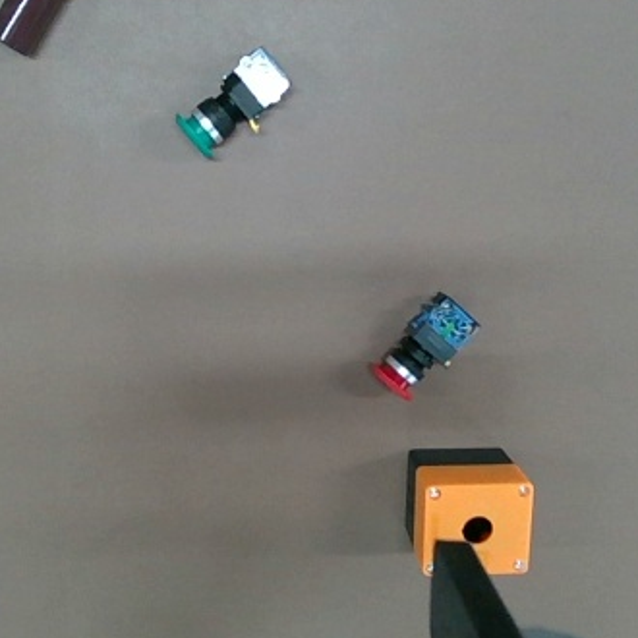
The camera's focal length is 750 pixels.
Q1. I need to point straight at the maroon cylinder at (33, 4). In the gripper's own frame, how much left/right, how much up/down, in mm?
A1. Move the gripper 140 millimeters left and 204 millimeters up.

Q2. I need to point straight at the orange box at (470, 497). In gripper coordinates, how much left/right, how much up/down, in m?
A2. In the gripper frame, pointing the fingers straight at the orange box at (470, 497) calls for a shift of 0.157 meters right and 0.133 meters down.

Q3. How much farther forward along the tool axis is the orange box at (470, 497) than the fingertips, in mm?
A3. 348 millimeters from the fingertips.

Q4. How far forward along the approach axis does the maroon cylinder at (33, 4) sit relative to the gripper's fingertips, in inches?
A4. Close to 14.0 inches.

